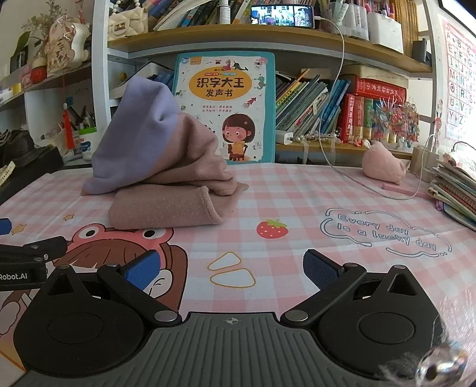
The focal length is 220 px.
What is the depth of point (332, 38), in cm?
38.0
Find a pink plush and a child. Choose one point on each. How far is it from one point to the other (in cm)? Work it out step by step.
Pink plush: at (380, 164), depth ≈ 39.1 cm
Child: at (238, 129), depth ≈ 47.1 cm
Gap in the image plane ≈ 31.1 cm
Depth gap = 47.1 − 39.1 = 8.0 cm
Distance = √(gap in the image plane² + depth gap²) = √(31.1² + 8.0²) = 32.1 cm
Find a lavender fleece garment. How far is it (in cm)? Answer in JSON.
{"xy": [154, 153], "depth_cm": 30.5}
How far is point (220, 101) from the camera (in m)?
0.47
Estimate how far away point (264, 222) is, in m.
0.28
